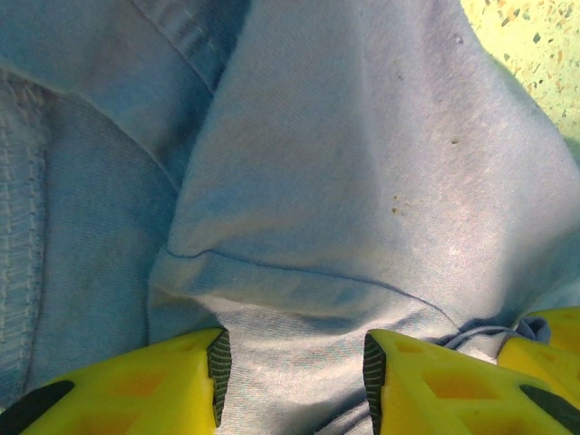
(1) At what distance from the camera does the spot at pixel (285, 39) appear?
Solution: 7.3 centimetres
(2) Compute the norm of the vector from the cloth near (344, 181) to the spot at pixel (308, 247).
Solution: 1.9 centimetres
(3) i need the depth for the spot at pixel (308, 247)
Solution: 9.1 centimetres
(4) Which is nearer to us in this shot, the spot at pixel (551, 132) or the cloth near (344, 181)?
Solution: the cloth near (344, 181)
